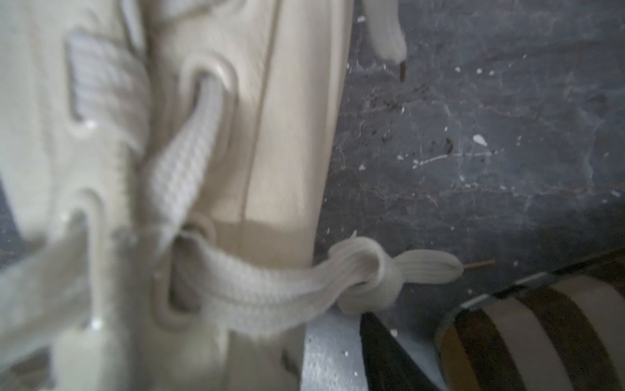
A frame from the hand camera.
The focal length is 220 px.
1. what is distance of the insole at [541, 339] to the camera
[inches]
4.0 in.
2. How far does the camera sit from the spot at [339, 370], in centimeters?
14.2 cm.
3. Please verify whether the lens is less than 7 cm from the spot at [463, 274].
No.
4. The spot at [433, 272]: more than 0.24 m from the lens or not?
No.
